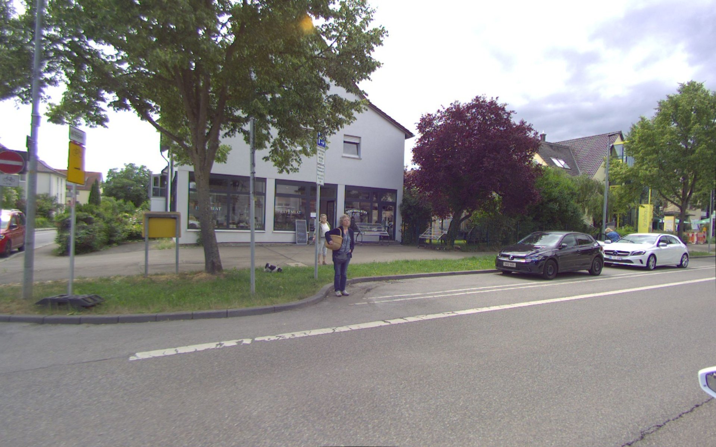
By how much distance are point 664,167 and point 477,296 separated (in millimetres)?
21786

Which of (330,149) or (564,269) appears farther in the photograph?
(330,149)

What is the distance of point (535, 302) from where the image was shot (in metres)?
7.28

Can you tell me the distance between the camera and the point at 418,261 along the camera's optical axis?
12735mm

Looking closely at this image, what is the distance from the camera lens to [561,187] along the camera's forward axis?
21993mm

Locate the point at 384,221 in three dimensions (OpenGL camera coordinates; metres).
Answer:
(1.36, 0.24, -21.12)

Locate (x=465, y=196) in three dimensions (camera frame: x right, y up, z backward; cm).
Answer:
(575, 158, -2011)

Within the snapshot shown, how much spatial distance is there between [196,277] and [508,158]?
58.4 feet

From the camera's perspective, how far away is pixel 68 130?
5910mm

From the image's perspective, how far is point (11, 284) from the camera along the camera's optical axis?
7476mm

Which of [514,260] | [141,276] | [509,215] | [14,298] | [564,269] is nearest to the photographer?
[14,298]

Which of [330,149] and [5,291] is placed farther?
[330,149]

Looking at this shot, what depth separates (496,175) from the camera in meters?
17.4

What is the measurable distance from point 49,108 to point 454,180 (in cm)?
1671

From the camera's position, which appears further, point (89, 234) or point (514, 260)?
point (89, 234)

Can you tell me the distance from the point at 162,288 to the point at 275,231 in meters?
10.8

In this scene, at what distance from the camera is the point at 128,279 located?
8142mm

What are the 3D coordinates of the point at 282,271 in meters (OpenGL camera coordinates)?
(-2.08, -1.17, -9.78)

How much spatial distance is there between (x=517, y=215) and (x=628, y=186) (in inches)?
297

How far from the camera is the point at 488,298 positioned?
24.8 ft

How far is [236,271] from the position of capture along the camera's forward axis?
921 cm

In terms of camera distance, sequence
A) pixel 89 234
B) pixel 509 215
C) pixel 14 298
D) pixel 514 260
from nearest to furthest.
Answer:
pixel 14 298 < pixel 514 260 < pixel 89 234 < pixel 509 215

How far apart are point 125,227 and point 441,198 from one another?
1672 centimetres
